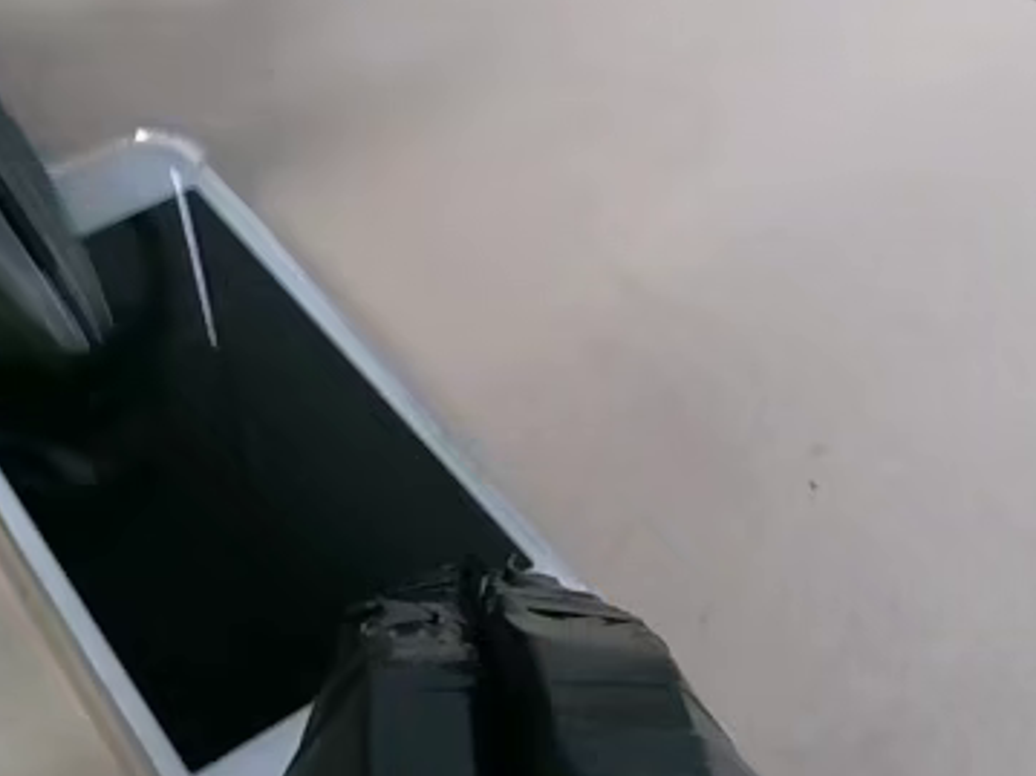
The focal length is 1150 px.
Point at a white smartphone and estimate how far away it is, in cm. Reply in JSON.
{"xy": [145, 615], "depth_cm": 14.4}
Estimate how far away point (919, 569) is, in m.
0.156
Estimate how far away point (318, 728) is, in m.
0.074
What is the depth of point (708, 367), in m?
0.171
